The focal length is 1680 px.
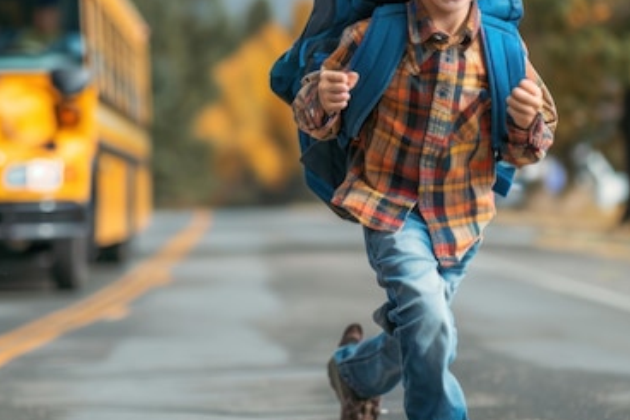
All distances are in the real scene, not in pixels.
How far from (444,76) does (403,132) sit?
192 mm

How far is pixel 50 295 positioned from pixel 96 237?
0.79 metres

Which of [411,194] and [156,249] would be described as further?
[156,249]

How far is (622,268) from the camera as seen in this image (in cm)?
1730

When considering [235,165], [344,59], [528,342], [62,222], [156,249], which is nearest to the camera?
[344,59]

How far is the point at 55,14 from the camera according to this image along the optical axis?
13627 millimetres

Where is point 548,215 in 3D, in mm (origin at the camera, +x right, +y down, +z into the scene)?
(5361, 115, 38794)

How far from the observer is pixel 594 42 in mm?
22438

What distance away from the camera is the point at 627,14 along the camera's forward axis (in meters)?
23.1

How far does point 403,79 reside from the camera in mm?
4515

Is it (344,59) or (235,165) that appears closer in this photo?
(344,59)

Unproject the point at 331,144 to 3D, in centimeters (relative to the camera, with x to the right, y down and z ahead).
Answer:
(5, -18, 474)

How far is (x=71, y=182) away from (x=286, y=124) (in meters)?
53.8

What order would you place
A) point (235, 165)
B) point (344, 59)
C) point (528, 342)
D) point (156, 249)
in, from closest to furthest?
point (344, 59) < point (528, 342) < point (156, 249) < point (235, 165)

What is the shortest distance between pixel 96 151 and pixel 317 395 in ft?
22.3

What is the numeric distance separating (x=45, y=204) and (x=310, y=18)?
8352mm

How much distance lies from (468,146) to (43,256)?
10.6 m

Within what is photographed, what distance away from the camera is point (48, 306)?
498 inches

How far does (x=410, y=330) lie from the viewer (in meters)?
4.56

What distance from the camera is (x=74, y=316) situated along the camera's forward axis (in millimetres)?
11594

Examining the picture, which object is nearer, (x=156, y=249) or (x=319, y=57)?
(x=319, y=57)

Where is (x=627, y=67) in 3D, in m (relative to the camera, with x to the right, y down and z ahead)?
(4.17, -1.90, 22.57)

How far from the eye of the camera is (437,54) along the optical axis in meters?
4.51
